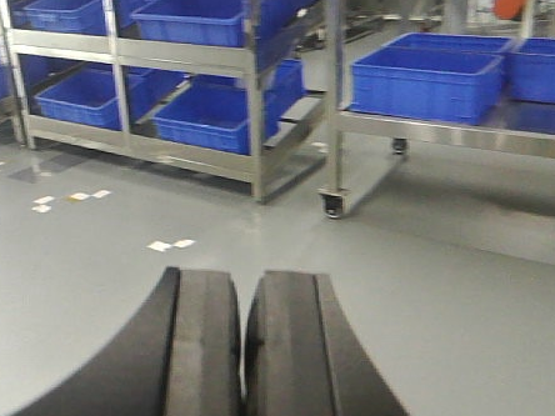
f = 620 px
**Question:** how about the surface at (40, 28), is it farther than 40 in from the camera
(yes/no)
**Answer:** yes

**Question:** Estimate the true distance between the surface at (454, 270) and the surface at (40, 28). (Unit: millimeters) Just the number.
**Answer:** 1860

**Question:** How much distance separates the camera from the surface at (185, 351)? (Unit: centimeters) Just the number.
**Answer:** 9.1

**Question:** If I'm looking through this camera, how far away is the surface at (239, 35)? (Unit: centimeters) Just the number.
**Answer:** 202.3

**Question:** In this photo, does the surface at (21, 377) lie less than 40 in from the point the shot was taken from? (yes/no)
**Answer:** no

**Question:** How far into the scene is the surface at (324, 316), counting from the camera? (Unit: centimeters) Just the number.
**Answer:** 10.4

